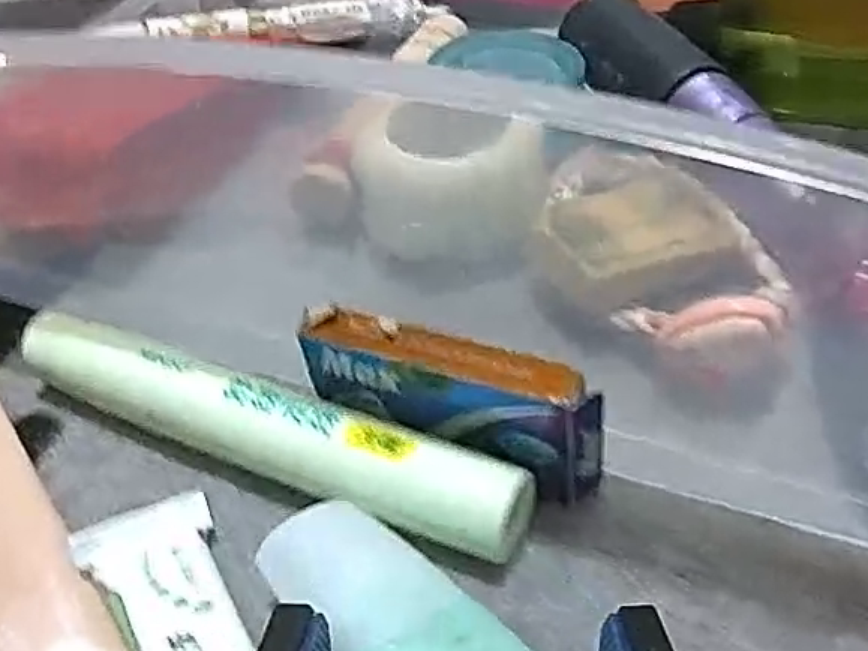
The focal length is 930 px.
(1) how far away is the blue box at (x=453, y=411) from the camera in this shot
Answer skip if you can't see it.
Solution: 14.6 cm.
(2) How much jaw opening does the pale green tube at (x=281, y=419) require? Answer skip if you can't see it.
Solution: 1.6 cm.
